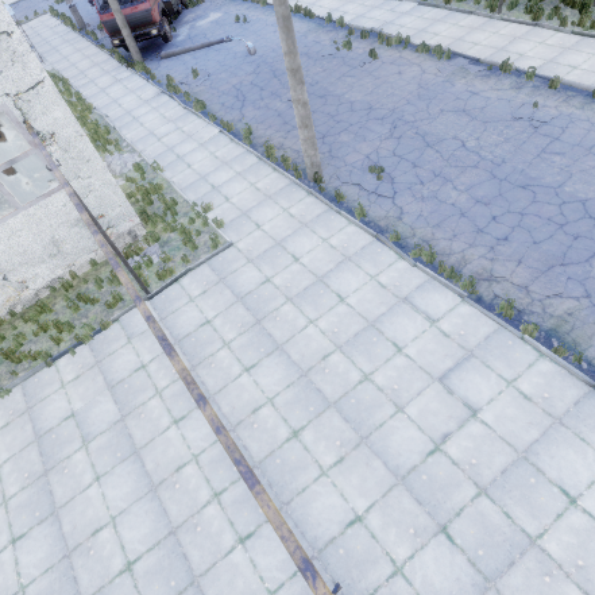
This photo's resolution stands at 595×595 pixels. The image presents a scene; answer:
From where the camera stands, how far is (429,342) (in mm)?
9822

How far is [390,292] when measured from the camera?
1087cm

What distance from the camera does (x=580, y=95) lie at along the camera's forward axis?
14162 mm

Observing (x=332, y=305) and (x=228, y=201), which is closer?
(x=332, y=305)

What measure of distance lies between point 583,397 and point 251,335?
7097 millimetres

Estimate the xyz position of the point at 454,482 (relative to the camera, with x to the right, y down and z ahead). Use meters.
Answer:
(2.82, 3.36, 7.99)

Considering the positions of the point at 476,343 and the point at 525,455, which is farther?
the point at 476,343

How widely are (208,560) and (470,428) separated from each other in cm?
554

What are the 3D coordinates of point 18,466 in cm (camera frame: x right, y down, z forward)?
(-658, 396, 987)

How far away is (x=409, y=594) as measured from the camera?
7103mm

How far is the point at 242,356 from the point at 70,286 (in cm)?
666

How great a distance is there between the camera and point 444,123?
14.7 metres

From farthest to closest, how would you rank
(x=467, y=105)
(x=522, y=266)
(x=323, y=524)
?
(x=467, y=105) → (x=522, y=266) → (x=323, y=524)

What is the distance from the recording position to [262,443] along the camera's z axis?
9.10 m

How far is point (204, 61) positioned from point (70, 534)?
21.8 meters

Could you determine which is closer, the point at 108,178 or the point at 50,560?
the point at 50,560

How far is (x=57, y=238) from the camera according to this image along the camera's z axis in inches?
495

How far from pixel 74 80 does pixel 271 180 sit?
17762 mm

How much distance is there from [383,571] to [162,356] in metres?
6.88

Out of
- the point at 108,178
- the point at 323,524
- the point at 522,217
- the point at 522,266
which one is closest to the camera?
the point at 323,524

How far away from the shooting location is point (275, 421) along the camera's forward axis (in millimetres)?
9343

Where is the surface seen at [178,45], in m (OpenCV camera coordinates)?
(-6.85, -14.44, 24.40)

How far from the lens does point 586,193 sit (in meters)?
11.6
